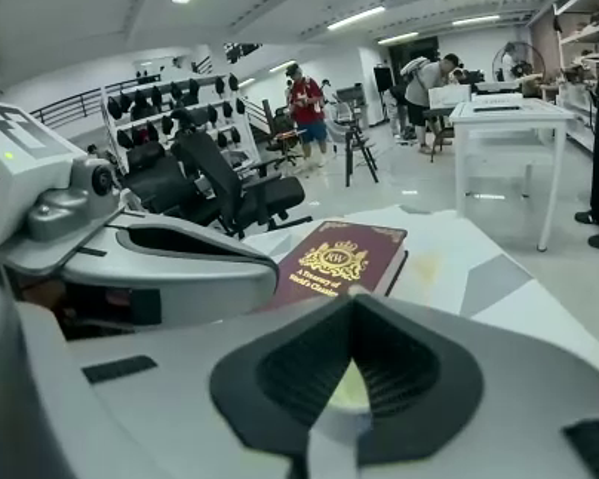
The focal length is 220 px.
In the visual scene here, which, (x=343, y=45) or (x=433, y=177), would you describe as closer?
(x=433, y=177)

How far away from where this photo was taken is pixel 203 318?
0.375ft

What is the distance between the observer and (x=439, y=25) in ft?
9.693

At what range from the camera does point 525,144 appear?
28.36 inches

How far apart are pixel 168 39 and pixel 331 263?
186.10 inches

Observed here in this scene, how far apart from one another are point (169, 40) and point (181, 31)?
0.256 meters

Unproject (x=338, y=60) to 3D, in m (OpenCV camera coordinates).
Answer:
(0.733, -4.154, 4.110)

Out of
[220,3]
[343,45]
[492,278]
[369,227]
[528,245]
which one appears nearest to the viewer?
[492,278]

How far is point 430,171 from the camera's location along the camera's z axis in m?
2.117

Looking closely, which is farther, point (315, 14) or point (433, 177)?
point (315, 14)

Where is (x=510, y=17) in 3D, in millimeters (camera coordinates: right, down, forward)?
(4396, -4709, 1860)

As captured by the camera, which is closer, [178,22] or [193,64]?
[178,22]

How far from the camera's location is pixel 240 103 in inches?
128.82

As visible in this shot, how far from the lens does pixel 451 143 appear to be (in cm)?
267.4

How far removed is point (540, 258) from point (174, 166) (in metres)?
2.800

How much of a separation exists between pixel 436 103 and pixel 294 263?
2586 mm

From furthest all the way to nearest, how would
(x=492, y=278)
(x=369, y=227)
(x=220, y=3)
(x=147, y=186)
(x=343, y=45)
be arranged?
1. (x=343, y=45)
2. (x=220, y=3)
3. (x=147, y=186)
4. (x=369, y=227)
5. (x=492, y=278)

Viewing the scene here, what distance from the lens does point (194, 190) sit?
200.2cm

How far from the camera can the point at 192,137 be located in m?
1.326

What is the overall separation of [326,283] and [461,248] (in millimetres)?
201

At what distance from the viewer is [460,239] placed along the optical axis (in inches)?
11.32

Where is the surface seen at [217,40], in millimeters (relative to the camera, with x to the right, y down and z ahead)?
(-1739, -3442, 3109)

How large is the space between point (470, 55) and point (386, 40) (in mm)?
2169
